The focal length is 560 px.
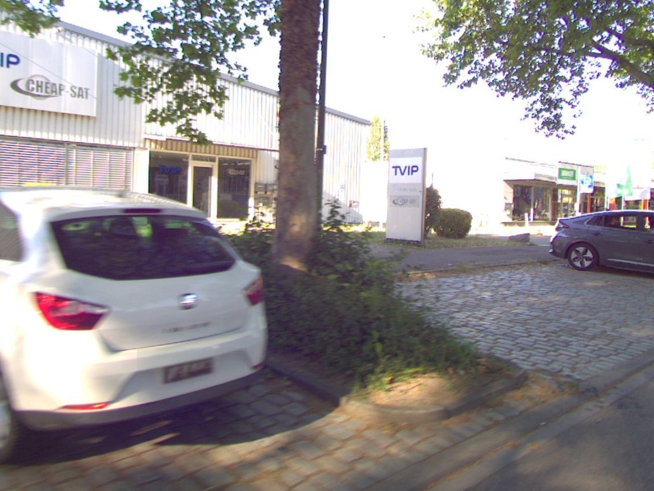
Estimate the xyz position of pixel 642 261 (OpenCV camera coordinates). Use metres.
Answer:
(6.88, 0.31, 13.20)

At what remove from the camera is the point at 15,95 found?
15394mm

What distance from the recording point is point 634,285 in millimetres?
11419

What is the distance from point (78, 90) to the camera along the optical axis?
1671cm

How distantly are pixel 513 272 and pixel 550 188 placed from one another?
33182mm

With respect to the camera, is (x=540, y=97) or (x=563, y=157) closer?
(x=540, y=97)

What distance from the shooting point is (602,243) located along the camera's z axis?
1359 centimetres

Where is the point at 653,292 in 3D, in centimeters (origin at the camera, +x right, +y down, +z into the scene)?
(565, 76, 1053)

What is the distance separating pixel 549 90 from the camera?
62.5ft

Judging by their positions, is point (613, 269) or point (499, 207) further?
point (499, 207)

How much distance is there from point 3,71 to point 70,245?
15.3 meters

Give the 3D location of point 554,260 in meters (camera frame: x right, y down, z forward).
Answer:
(5.58, 0.32, 14.66)

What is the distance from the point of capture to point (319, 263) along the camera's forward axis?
580cm

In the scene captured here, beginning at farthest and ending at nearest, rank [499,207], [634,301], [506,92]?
[499,207]
[506,92]
[634,301]

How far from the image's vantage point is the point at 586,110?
67.7ft

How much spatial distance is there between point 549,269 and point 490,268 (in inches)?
62.9

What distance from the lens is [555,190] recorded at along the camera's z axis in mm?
46342

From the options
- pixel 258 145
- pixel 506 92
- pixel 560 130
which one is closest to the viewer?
pixel 506 92

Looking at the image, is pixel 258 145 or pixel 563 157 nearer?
pixel 258 145

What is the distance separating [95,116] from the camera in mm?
17279

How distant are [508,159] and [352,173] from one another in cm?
1489

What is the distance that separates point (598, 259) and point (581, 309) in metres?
6.02

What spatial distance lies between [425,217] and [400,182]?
50.0 inches
